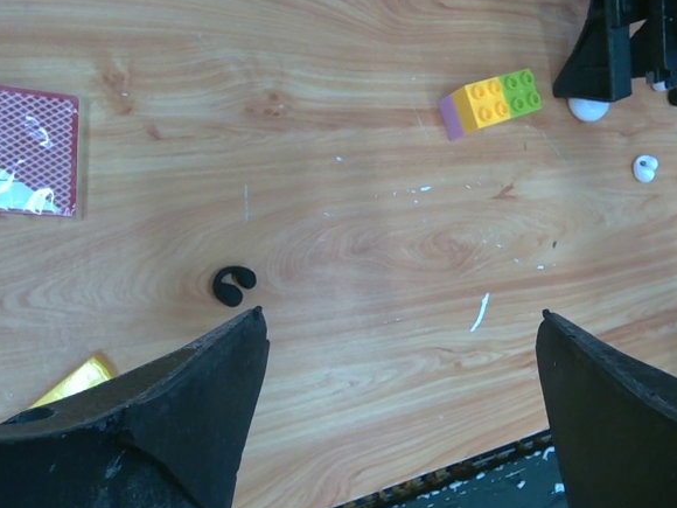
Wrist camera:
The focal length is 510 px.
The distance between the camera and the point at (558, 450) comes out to 121 millimeters.
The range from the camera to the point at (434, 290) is 375 millimeters.
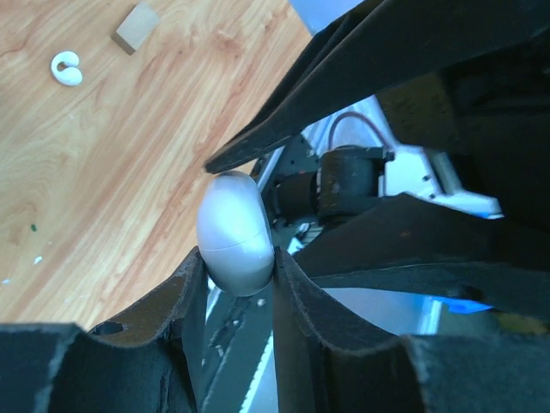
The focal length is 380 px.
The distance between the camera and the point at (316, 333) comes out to 73 millimeters.
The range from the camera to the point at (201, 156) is 406 millimeters.
